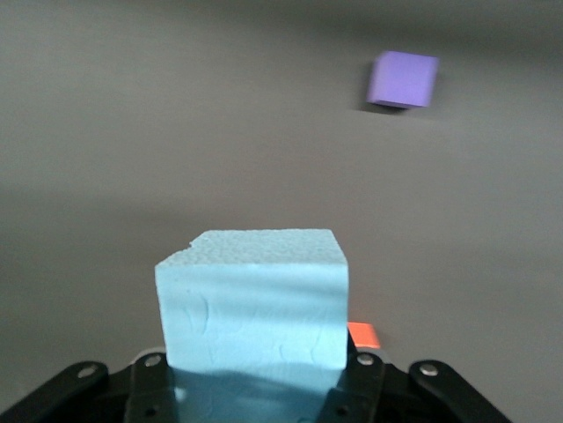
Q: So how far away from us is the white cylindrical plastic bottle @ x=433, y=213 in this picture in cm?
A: There isn't a white cylindrical plastic bottle in this view.
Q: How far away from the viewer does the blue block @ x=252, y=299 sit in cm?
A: Around 10.2 centimetres.
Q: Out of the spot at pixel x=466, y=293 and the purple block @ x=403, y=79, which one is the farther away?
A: The spot at pixel x=466, y=293 lies farther out.
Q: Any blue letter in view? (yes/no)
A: No.
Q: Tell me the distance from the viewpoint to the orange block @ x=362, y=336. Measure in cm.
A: Maybe 54.5 centimetres.
